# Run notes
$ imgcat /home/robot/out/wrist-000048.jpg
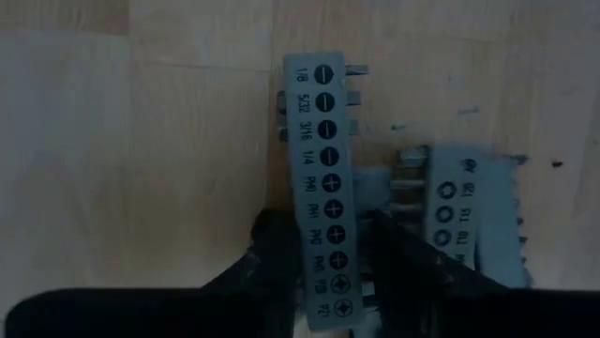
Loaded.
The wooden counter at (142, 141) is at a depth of 88 millimeters.
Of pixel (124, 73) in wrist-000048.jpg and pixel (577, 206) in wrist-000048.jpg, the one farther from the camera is pixel (577, 206) in wrist-000048.jpg.
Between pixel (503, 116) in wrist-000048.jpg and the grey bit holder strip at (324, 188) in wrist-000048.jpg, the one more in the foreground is the grey bit holder strip at (324, 188) in wrist-000048.jpg.
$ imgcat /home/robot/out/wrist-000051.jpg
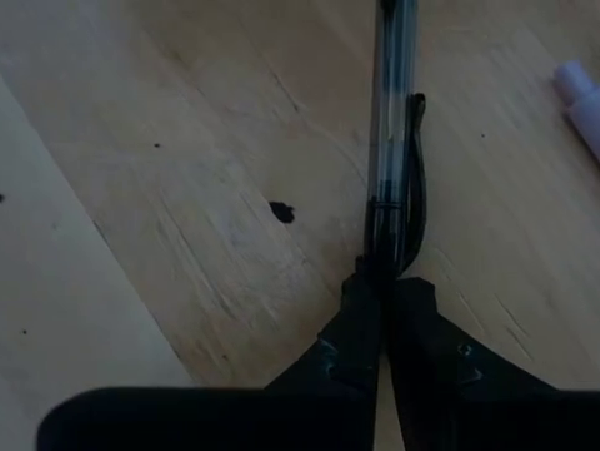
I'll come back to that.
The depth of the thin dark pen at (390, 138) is 94 millimeters.
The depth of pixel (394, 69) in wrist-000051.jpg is 95 millimeters.
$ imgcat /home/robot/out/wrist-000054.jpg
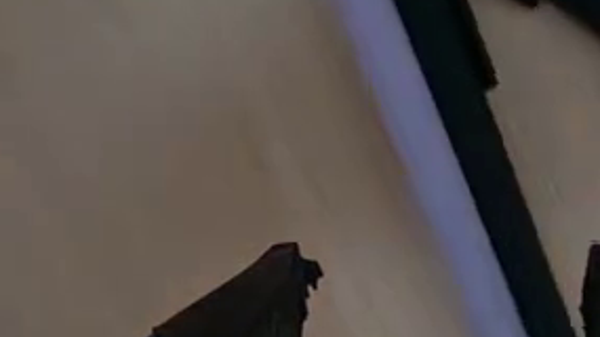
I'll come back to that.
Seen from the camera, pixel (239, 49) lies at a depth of 149 millimeters.
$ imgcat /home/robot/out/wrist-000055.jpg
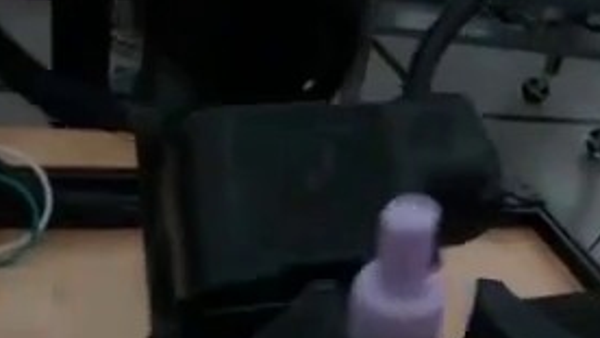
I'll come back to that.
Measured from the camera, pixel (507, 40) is 2955 millimeters away.
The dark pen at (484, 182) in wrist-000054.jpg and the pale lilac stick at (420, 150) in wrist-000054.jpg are 16 millimeters apart.
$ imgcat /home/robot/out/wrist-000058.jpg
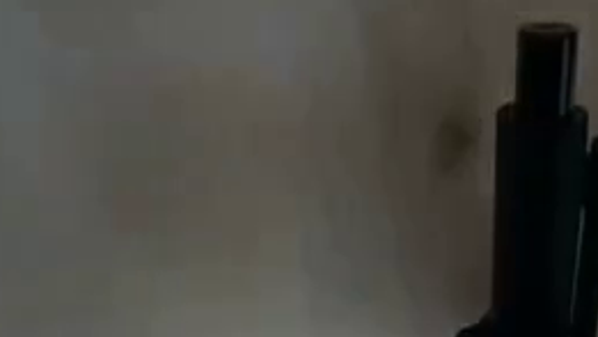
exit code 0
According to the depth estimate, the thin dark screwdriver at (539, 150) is 80 millimeters from the camera.
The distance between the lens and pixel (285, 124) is 103 millimeters.
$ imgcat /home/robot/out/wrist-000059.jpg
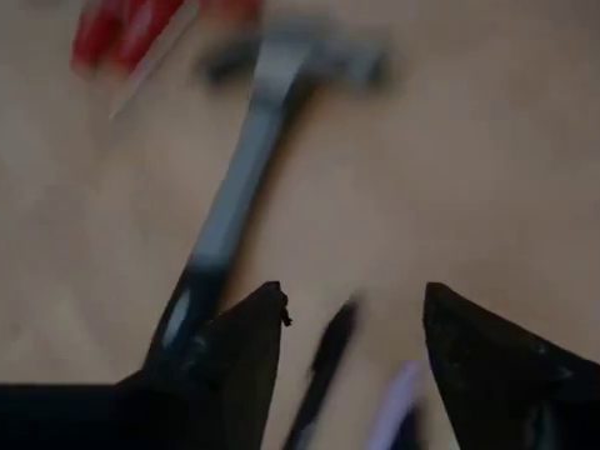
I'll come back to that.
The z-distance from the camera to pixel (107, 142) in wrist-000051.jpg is 113 millimeters.
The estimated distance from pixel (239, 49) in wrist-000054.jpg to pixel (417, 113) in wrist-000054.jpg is 41 millimeters.
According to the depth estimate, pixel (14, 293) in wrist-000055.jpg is 542 millimeters from the camera.
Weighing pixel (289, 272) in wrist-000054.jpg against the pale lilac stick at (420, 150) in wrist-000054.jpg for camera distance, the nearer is pixel (289, 272) in wrist-000054.jpg.
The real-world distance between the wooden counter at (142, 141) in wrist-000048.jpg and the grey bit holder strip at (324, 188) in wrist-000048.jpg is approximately 55 millimeters.
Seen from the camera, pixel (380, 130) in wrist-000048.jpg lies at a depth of 100 millimeters.
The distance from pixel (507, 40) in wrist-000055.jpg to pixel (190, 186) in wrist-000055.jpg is 3001 millimeters.
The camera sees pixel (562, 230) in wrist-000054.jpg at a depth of 151 millimeters.
